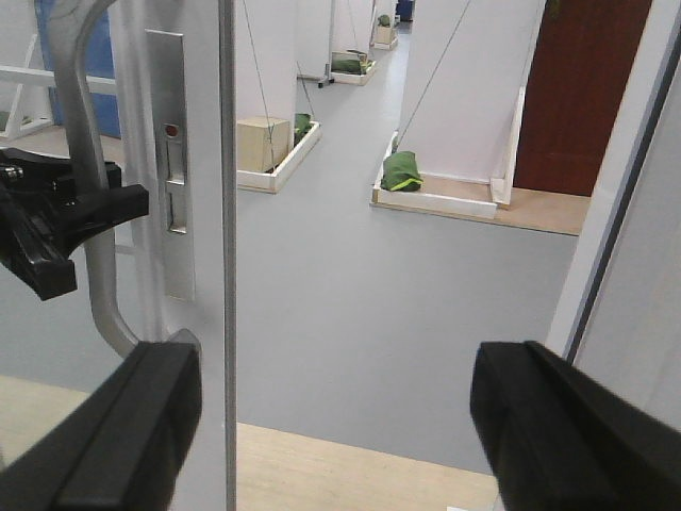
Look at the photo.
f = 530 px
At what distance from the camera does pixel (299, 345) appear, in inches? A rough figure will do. 67 inches.
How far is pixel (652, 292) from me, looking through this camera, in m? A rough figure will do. 0.37 metres.
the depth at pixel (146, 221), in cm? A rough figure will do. 42 centimetres.
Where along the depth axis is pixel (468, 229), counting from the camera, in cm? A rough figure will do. 263 centimetres.
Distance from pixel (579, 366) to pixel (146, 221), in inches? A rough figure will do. 14 inches.
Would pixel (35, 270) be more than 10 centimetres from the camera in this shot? Yes.
